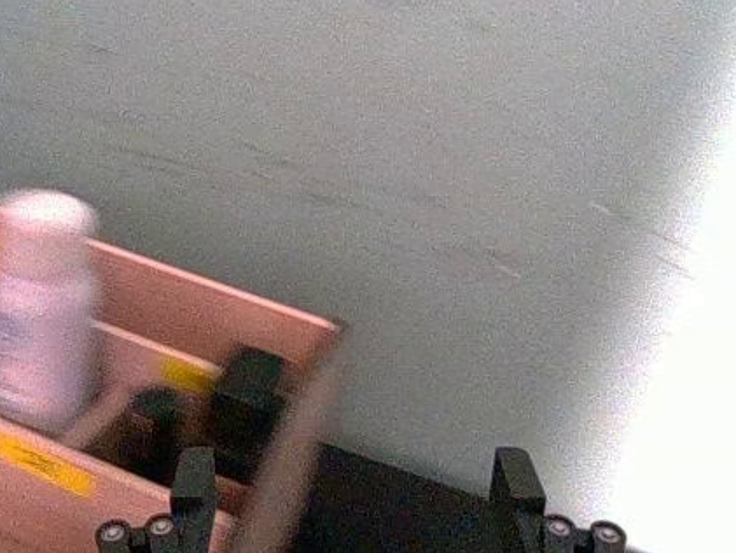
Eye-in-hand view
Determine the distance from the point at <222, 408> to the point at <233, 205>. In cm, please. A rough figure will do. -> Looks like 20 cm.
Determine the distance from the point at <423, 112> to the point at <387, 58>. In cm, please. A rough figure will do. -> Looks like 4 cm.
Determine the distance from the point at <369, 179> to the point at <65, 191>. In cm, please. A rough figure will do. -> Looks like 21 cm.
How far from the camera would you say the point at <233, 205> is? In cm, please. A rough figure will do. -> It's about 44 cm away.
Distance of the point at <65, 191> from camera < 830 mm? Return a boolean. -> true
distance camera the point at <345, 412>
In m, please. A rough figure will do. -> I'd estimate 0.48 m.
